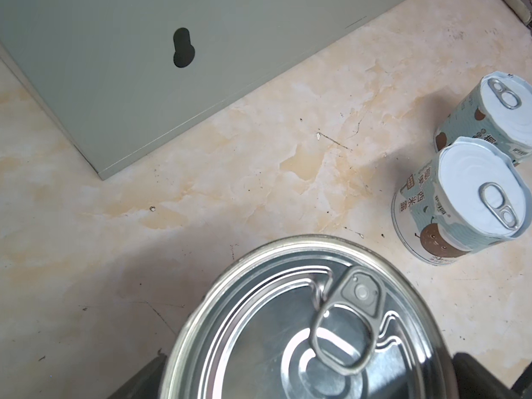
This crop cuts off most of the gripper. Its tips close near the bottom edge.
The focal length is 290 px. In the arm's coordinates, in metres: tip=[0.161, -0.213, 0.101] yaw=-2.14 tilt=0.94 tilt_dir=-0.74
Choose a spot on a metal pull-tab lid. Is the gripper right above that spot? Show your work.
Metal pull-tab lid: pixel (306, 364)
Where the gripper would land: (306, 375)
Gap right in the picture ≈ -0.004 m
Gap up in the picture ≈ 0.004 m
Picture right, in the arm's axes = (cos(yaw), sin(yaw)) = (cos(-2.14), sin(-2.14)) = (-0.539, -0.842)
Picture up, in the arm's axes = (-sin(yaw), cos(yaw)) = (0.842, -0.539)
Move = gap right × picture right + gap up × picture up = -0.004 × (-0.539, -0.842) + 0.004 × (0.842, -0.539) = (0.006, 0.001) m
Target = tip + move = (0.161, -0.213) + (0.006, 0.001) = (0.167, -0.212) m
Distance to move = √(0.006² + 0.001²) = 0.006 m
Lined up (within 0.02 m)? 0.006 < 0.02, so yes
